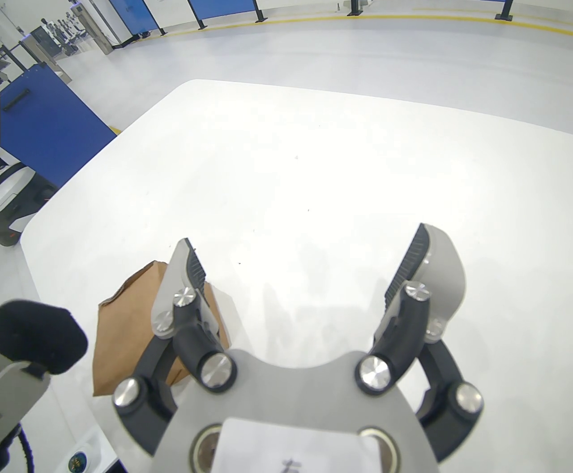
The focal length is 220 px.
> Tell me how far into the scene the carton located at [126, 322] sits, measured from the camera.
0.17 m
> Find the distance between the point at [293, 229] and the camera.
0.28 m
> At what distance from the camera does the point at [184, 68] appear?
2.71 m
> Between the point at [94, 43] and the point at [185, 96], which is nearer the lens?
The point at [185, 96]
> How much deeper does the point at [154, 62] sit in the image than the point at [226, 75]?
0.93 m
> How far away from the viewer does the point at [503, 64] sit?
1.40 m
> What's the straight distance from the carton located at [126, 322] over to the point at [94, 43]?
7.77 m
